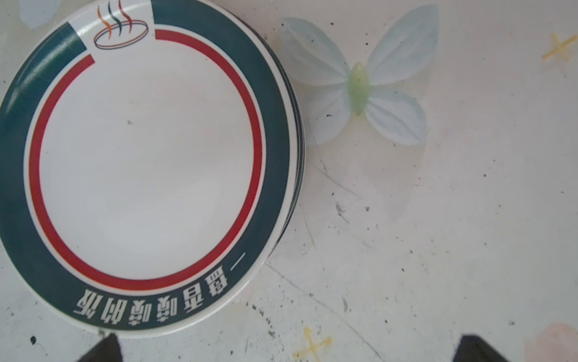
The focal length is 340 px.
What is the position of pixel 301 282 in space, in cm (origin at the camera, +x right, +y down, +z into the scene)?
(0.8, 5.9, 21.8)

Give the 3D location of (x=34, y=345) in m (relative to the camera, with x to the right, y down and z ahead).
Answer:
(-0.173, 0.104, 0.238)

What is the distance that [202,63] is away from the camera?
19.8 centimetres

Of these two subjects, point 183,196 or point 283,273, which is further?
point 283,273

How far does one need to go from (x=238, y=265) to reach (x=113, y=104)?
0.391 ft

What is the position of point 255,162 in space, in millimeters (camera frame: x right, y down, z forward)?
(-19, -10, 191)

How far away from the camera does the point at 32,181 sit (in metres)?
0.205

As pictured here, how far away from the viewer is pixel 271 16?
227 mm

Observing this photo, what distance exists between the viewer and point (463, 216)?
0.685ft

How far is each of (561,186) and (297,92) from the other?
16.8 cm

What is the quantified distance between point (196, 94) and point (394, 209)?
137mm

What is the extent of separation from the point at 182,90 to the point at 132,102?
0.032 m

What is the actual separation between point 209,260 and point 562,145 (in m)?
0.217

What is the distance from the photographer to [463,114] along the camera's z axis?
0.211m

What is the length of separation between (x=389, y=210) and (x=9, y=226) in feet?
0.733

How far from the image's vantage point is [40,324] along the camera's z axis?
0.238 metres

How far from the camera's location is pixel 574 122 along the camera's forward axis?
0.203 metres

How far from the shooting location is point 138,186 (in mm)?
204

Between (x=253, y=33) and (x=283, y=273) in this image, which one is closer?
(x=253, y=33)

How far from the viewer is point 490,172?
0.208 meters
